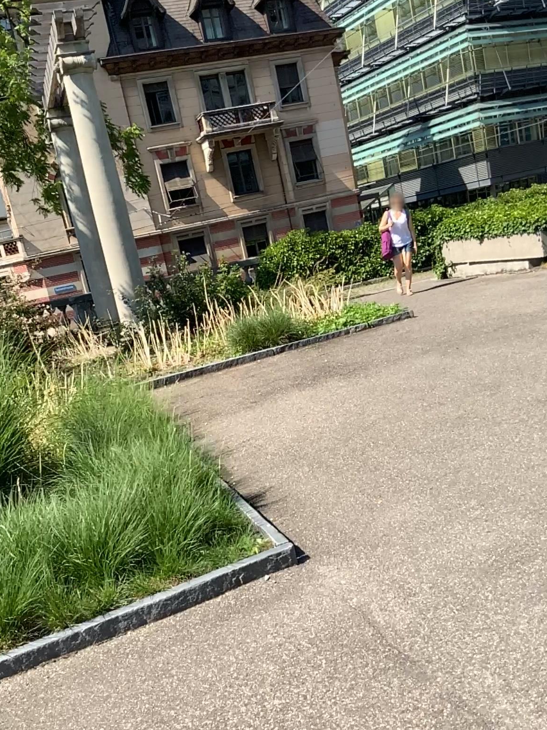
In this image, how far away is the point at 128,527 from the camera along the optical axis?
3.39 meters

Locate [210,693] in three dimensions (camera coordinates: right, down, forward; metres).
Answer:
(-0.21, 1.10, 2.49)

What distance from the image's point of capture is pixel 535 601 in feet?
8.33

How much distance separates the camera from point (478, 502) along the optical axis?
348 centimetres

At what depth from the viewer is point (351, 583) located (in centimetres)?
300

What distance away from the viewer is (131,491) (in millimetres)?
3451

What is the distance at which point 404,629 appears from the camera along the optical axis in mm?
2578

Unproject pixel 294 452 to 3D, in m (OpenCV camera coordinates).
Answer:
(0.13, 0.56, 4.72)

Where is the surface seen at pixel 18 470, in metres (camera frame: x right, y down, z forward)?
(-1.48, 0.61, 4.35)

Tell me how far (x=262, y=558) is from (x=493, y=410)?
7.09 feet

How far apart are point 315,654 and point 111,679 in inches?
30.2

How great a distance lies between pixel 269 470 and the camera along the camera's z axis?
447cm

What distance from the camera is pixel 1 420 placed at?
4614 mm

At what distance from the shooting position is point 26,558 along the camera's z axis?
3.22 meters

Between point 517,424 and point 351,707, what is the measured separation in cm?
259
